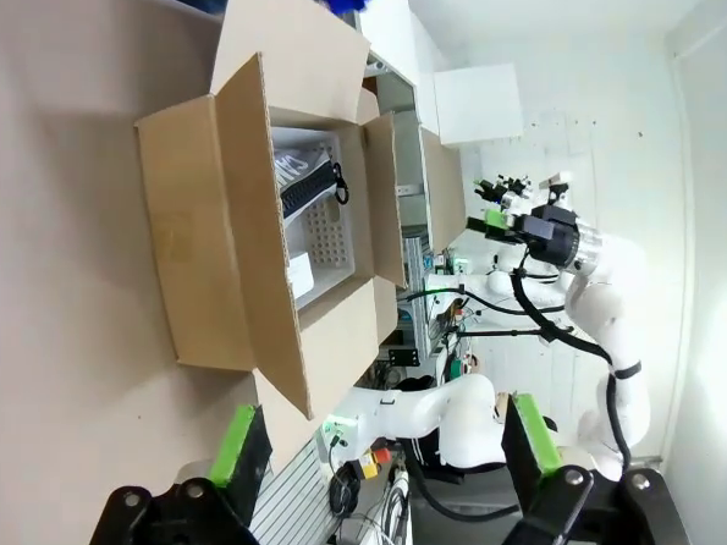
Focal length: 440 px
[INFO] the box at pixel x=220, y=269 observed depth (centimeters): 37.4
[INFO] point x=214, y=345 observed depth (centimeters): 40.1
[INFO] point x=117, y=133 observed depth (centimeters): 35.7
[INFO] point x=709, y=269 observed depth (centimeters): 255.5
